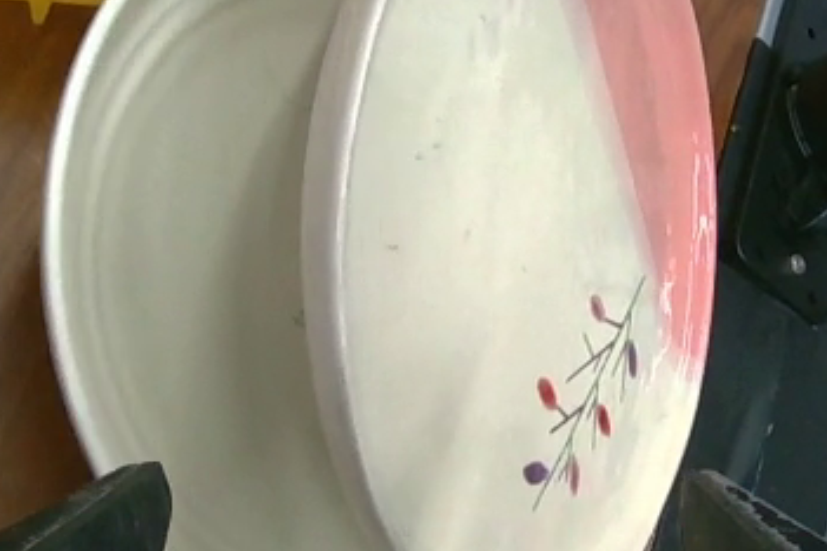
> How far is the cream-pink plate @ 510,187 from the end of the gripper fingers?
8.8 centimeters
